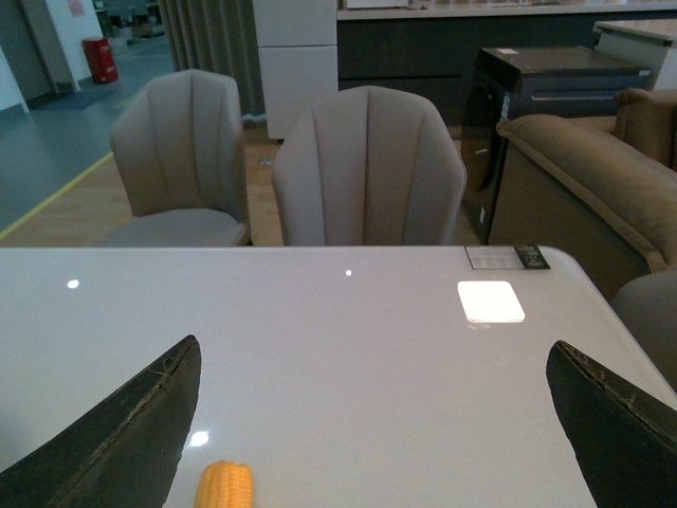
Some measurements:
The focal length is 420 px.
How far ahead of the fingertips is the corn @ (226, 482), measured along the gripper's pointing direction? 14.1 centimeters
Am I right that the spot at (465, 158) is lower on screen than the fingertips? No
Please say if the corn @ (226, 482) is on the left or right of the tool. Left
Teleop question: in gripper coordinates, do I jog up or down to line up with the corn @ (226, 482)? Down
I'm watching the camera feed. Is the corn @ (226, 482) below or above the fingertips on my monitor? Below
